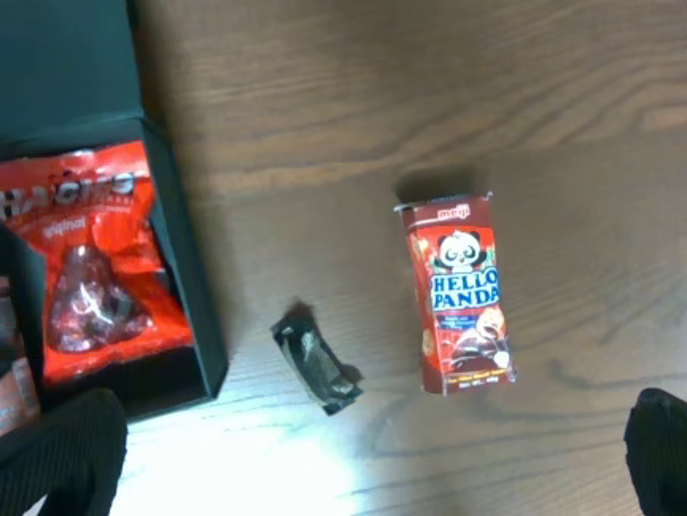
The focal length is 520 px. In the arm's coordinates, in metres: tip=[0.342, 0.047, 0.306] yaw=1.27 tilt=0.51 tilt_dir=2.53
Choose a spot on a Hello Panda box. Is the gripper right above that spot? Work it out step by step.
Hello Panda box: at (450, 236)
Spot straight below the gripper: (305, 309)
Gap right in the picture ≈ 0.102 m
Gap up in the picture ≈ 0.057 m
Picture right, in the arm's axes = (cos(yaw), sin(yaw)) = (cos(1.27), sin(1.27)) = (0.296, 0.955)
Picture up, in the arm's axes = (-sin(yaw), cos(yaw)) = (-0.955, 0.296)
Move = gap right × picture right + gap up × picture up = 0.102 × (0.296, 0.955) + 0.057 × (-0.955, 0.296) = (-0.024, 0.114) m
Goal = tip + move = (0.342, 0.047) + (-0.024, 0.114) = (0.318, 0.161) m
Length of the move = √((-0.024)² + 0.114²) = 0.116 m
Lined up (within 0.02 m)? 0.116 ≥ 0.02, so no
